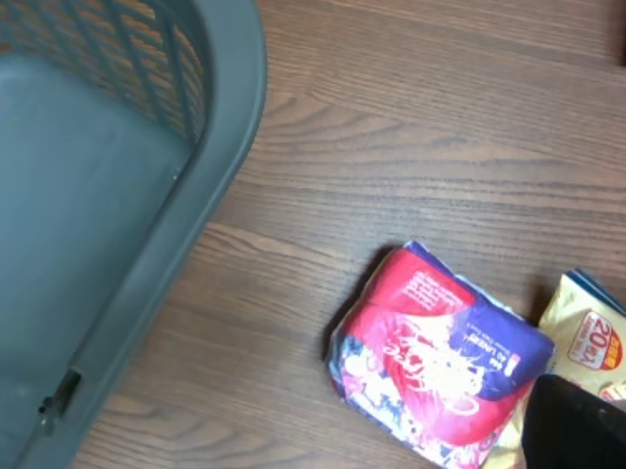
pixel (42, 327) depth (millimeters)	421
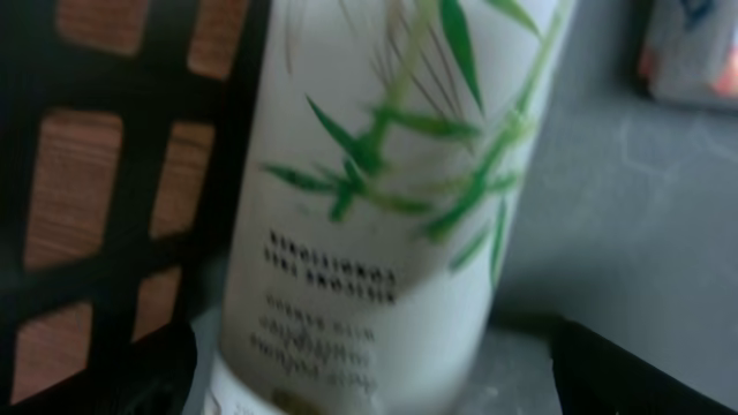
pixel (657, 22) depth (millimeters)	78
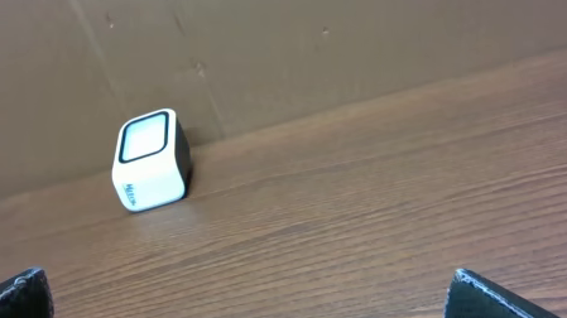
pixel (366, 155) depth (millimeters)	486
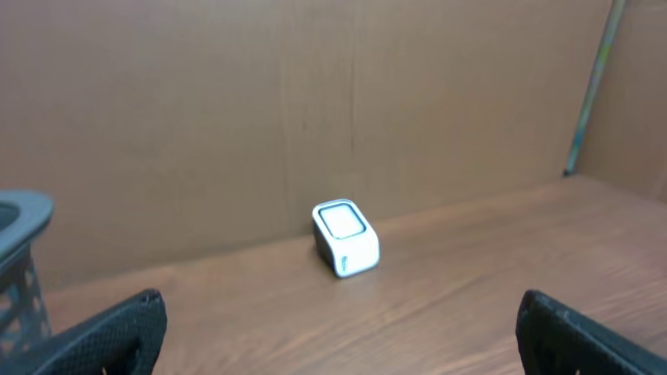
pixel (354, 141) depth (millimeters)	701
